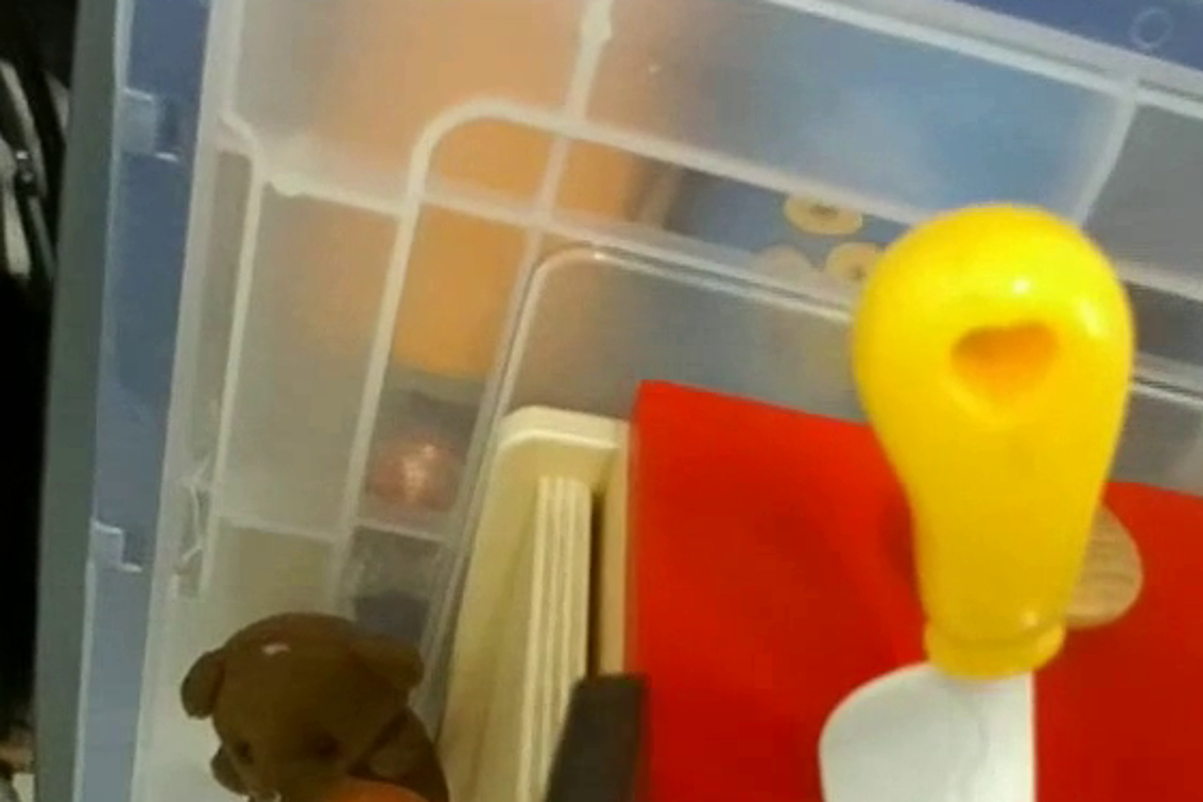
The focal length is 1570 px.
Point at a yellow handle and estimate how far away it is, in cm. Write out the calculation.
Pixel: (991, 318)
Edges: (882, 442), (1116, 442)
Size in pixels = 1116 - 882 = 234 px
Actual size: about 2.3 cm
Depth = focal length * actual size / size in pixels = 1570 * 2.3 / 234 = 15.4 cm
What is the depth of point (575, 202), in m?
0.253
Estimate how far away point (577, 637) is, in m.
0.244
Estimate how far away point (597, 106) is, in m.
0.241
